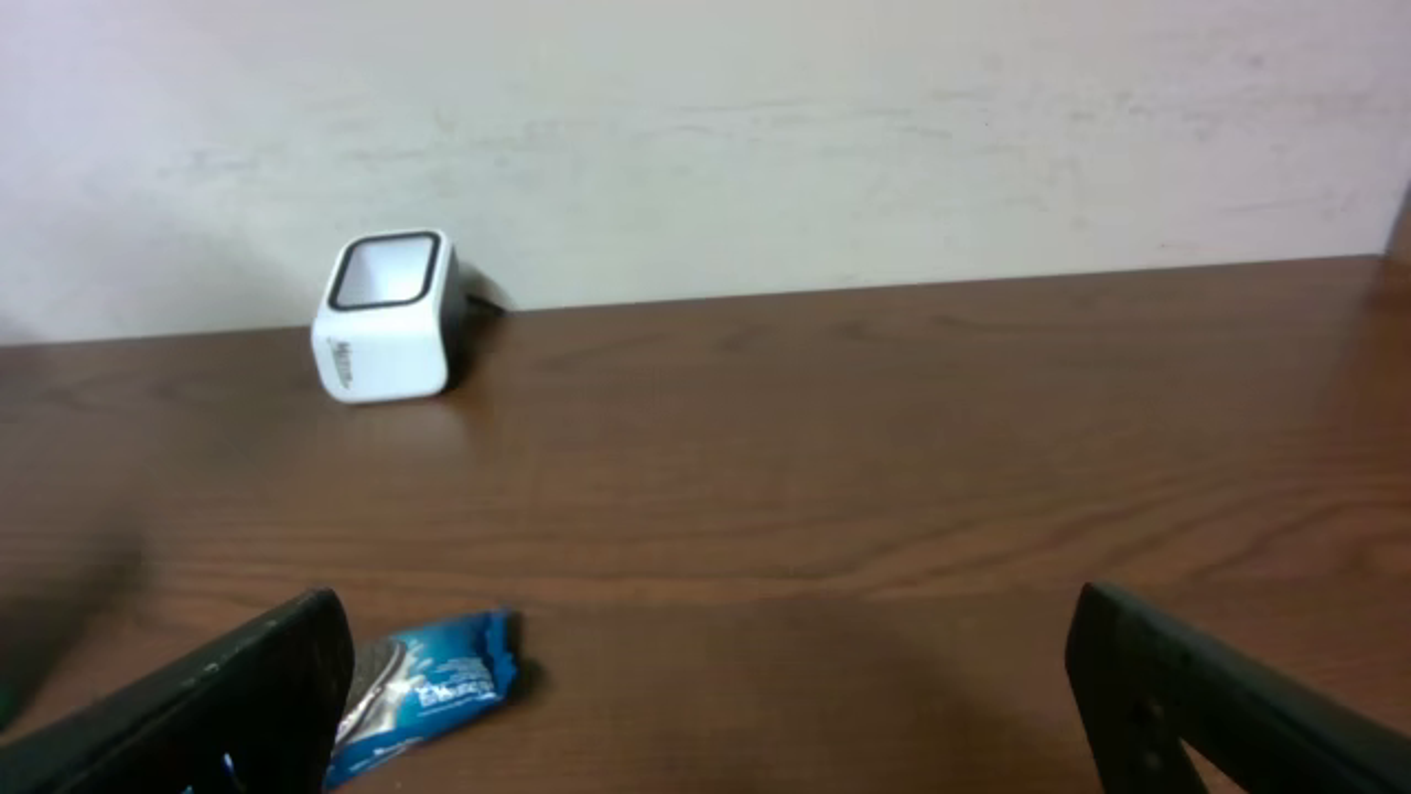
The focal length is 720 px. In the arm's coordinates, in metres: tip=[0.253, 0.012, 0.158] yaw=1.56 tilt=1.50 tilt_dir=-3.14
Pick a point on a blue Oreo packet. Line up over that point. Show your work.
Blue Oreo packet: pixel (433, 673)
Going straight down, the gripper lands: below the image
Error right in the image ≈ -0.115 m
Error up in the image ≈ 0.116 m
Image right, in the arm's axes = (cos(yaw), sin(yaw)) = (cos(1.56), sin(1.56)) = (0.011, 1.000)
Image up, in the arm's axes = (-sin(yaw), cos(yaw)) = (-1.000, 0.011)
Move = error right × image right + error up × image up = -0.115 × (0.011, 1.000) + 0.116 × (-1.000, 0.011) = (-0.117, -0.114) m
Goal = tip + move = (0.253, 0.012) + (-0.117, -0.114) = (0.136, -0.102) m
Distance to move = √((-0.117)² + (-0.114)²) = 0.163 m
Lined up before moving (within 0.02 m)? 0.163 ≥ 0.02, so no
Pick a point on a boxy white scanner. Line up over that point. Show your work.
Boxy white scanner: pixel (389, 320)
Going straight down, the gripper lands: below the image
Error right in the image ≈ -0.224 m
Error up in the image ≈ 0.377 m
Image right, in the arm's axes = (cos(yaw), sin(yaw)) = (cos(1.56), sin(1.56)) = (0.011, 1.000)
Image up, in the arm's axes = (-sin(yaw), cos(yaw)) = (-1.000, 0.011)
Move = error right × image right + error up × image up = -0.224 × (0.011, 1.000) + 0.377 × (-1.000, 0.011) = (-0.379, -0.220) m
Goal = tip + move = (0.253, 0.012) + (-0.379, -0.220) = (-0.126, -0.208) m
Distance to move = √((-0.379)² + (-0.220)²) = 0.438 m
Lined up before moving (within 0.02 m)? 0.438 ≥ 0.02, so no
